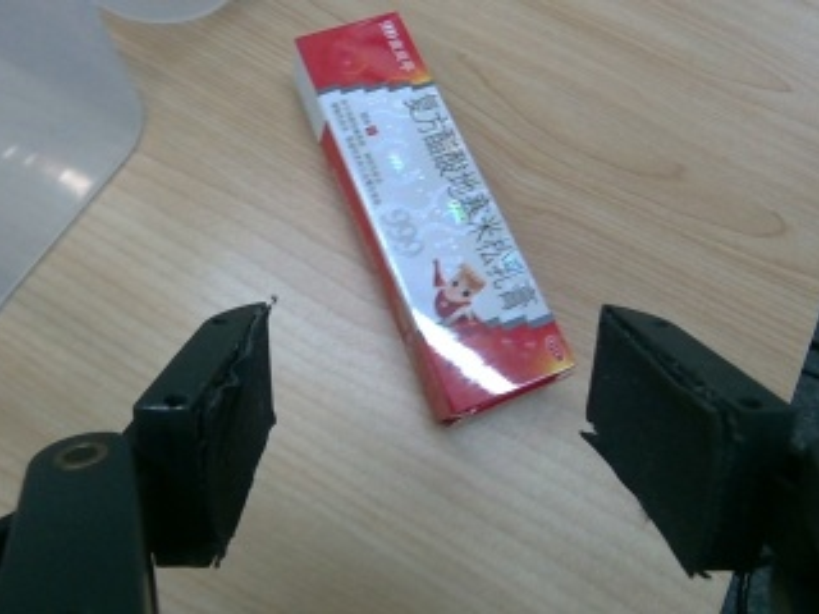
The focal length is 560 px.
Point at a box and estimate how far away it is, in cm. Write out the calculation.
Position in the image: (485, 338)
Opposite edges: (361, 237), (484, 185)
Span in the image = √((484 - 361)² + (237 - 185)²) = 134 px
Physical span ≈ 4.2 cm
Depth = focal length × physical span / span in the image = 560 × 4.2 / 134 = 17.6 cm
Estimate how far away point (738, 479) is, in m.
0.068
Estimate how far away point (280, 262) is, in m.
0.192
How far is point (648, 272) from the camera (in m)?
0.198
